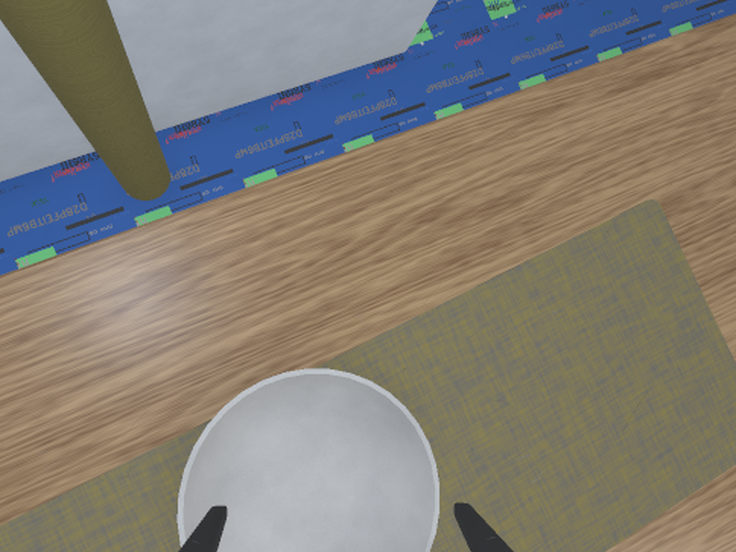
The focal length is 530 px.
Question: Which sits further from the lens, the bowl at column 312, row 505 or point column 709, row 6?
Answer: Point column 709, row 6

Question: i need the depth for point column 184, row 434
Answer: 12.6 inches

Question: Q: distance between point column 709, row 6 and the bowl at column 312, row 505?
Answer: 60.6 inches

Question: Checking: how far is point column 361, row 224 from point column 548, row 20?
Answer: 43.0 inches

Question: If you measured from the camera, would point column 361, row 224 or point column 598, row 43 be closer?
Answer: Point column 361, row 224

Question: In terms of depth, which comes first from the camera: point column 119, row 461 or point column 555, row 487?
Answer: Point column 119, row 461

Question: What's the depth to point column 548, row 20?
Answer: 48.3 inches

